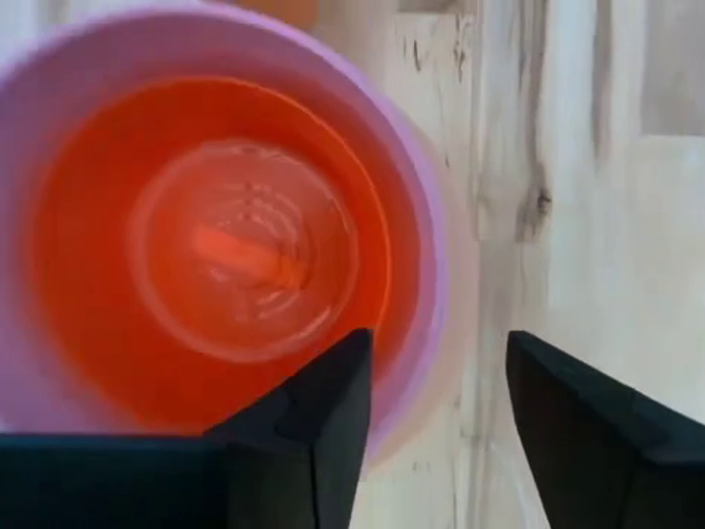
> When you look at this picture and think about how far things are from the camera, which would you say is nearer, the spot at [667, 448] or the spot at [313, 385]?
spot at [667, 448]
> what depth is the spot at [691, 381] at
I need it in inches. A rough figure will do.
7
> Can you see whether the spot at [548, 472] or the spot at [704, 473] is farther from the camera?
spot at [548, 472]
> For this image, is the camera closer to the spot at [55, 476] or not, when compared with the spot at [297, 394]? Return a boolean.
True
